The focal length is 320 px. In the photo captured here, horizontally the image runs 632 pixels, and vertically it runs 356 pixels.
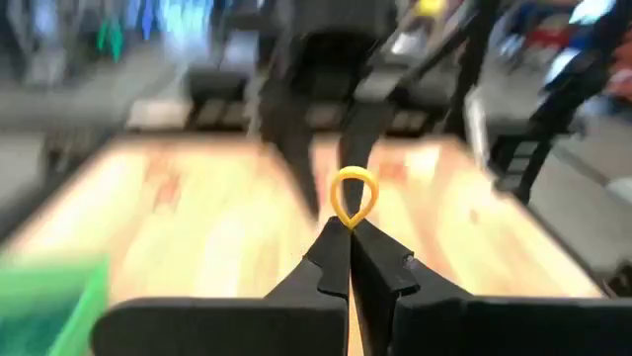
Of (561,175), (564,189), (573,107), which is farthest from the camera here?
(561,175)

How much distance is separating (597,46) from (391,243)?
807 mm

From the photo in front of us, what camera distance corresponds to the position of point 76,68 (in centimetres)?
366.2

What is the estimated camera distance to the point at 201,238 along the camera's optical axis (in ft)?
1.382

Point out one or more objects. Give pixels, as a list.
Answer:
- yellow rubber band (353,198)

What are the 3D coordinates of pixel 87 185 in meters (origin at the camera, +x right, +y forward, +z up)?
(-0.375, 0.515, -0.007)

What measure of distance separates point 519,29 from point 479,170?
4.138 meters

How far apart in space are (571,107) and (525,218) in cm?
37.8

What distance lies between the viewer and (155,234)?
42.6 centimetres

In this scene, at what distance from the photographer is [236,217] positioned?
0.460m

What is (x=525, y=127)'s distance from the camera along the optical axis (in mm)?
717

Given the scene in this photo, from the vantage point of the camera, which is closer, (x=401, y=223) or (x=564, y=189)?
(x=401, y=223)

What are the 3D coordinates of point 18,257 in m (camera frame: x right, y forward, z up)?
(-0.364, 0.385, -0.093)

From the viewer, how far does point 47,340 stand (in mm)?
297

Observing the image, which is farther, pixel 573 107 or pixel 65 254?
pixel 573 107

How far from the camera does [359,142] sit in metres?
0.218

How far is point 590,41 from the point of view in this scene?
0.631m

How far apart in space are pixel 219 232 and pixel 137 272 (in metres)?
0.105
